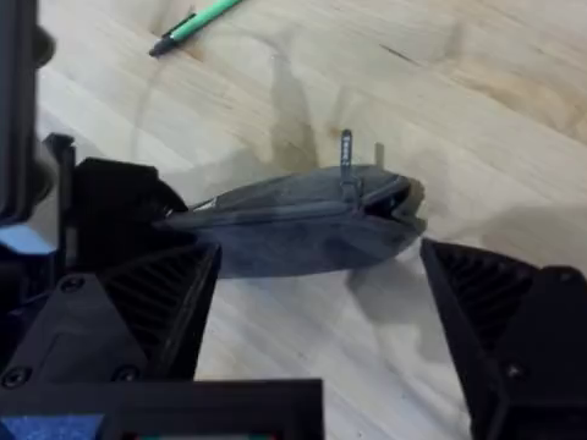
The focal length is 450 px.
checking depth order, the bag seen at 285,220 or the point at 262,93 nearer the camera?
the bag seen at 285,220
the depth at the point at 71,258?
281 millimetres
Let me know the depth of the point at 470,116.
356 millimetres
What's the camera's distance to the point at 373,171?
347 millimetres
